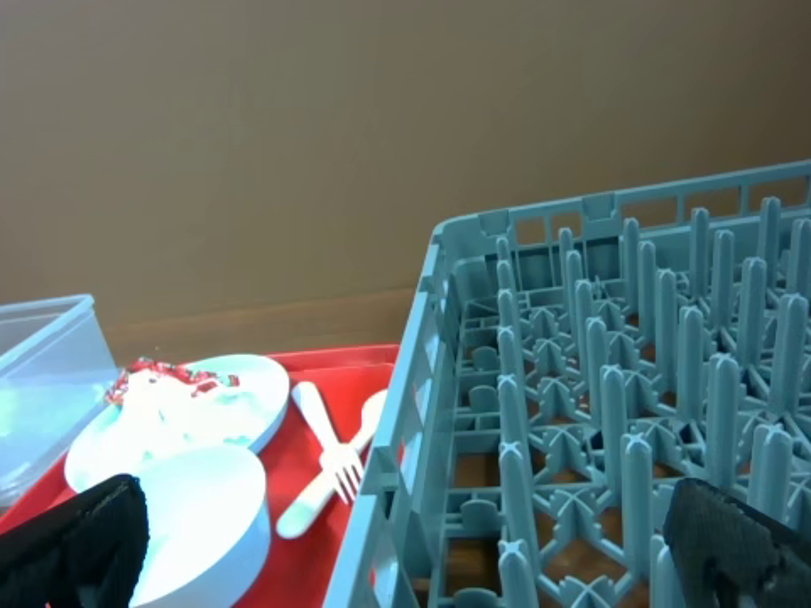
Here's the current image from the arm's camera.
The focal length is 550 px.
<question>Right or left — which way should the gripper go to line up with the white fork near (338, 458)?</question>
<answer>left</answer>
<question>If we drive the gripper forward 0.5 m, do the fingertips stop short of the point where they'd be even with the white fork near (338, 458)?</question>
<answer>no</answer>
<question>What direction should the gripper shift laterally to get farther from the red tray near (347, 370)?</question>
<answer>right</answer>
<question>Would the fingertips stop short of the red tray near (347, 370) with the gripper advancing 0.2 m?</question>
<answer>yes</answer>
